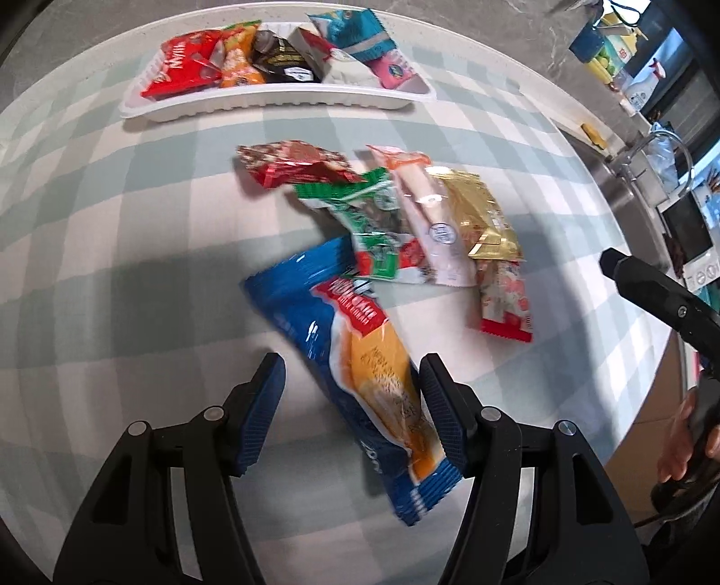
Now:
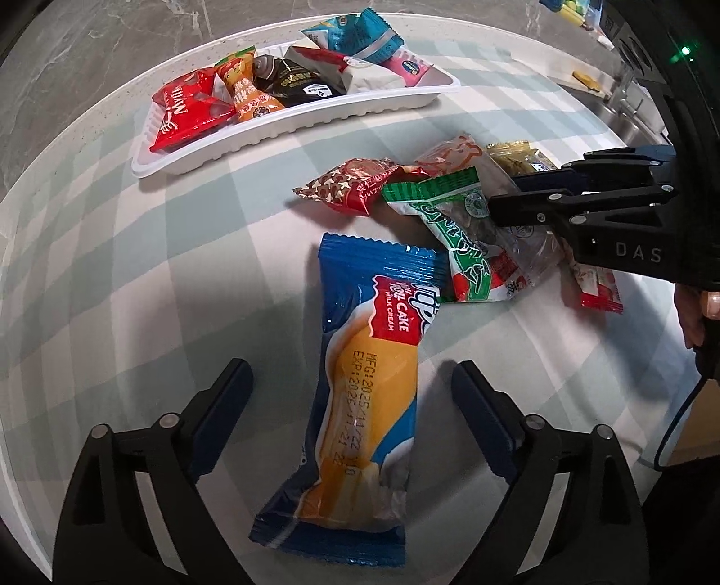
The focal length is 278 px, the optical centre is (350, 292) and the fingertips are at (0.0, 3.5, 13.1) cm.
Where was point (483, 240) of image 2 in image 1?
[394, 231]
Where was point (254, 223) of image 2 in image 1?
[197, 179]
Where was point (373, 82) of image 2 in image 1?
[348, 76]
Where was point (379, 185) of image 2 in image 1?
[295, 174]
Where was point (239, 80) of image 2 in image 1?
[233, 49]
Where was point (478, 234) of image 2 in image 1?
[389, 225]
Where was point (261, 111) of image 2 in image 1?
[241, 81]
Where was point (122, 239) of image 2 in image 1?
[93, 168]
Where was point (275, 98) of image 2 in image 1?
[259, 72]
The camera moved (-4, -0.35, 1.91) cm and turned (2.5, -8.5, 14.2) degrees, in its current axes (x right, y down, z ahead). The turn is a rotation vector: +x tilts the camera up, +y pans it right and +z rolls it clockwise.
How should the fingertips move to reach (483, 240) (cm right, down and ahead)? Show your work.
Same point in image 1: (394, 231)
Lens distortion: too large to triangulate
Depth ≈ 14.8 cm
Right of the camera ≈ 7.8 cm
Down from the camera ≈ -3.0 cm
From the fingertips = (right, down, depth) − fingertips = (7.8, -3.0, 14.8) − (0.0, 3.5, 13.1) = (7.8, -6.5, 1.7) cm
Between the fingers? no
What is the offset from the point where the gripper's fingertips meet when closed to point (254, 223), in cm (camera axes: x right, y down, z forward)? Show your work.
Same point in image 1: (197, 179)
Lens distortion: too large to triangulate
Depth ≈ 17.4 cm
Right of the camera ≈ -6.4 cm
Down from the camera ≈ -4.6 cm
From the fingertips = (right, down, depth) − fingertips = (-6.4, -4.6, 17.4) − (0.0, 3.5, 13.1) = (-6.4, -8.1, 4.3) cm
Between the fingers? no
